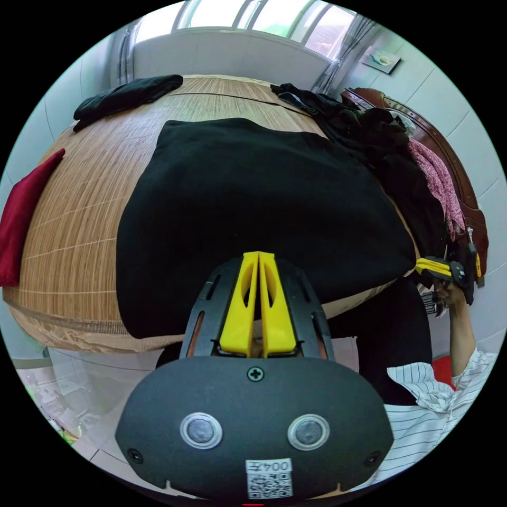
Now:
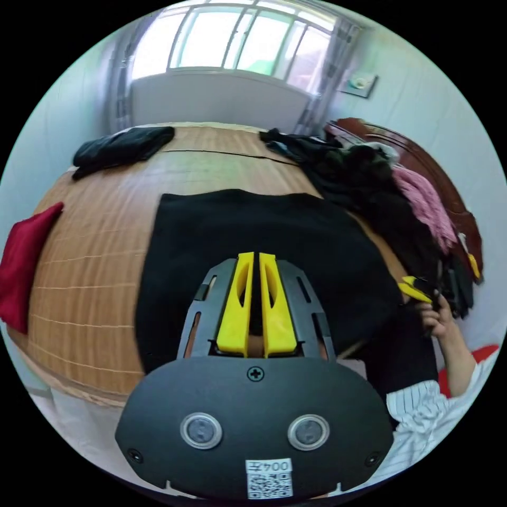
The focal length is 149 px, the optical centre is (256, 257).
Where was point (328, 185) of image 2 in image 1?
[342, 139]
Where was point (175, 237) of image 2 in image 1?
[178, 149]
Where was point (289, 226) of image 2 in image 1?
[299, 155]
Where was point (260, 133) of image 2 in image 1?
[272, 86]
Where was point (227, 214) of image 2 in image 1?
[235, 136]
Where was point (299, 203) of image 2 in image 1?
[311, 142]
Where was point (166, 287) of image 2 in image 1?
[161, 188]
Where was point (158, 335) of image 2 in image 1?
[144, 236]
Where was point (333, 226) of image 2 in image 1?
[345, 169]
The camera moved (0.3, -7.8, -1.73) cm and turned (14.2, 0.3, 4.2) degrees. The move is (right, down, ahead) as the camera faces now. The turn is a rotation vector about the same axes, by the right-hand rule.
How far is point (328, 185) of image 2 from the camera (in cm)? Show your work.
Same point in image 1: (342, 139)
Lens distortion: too large to triangulate
Depth by eye ≈ 56.8 cm
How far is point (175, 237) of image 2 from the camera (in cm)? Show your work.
Same point in image 1: (178, 149)
Lens distortion: too large to triangulate
Depth by eye ≈ 23.1 cm
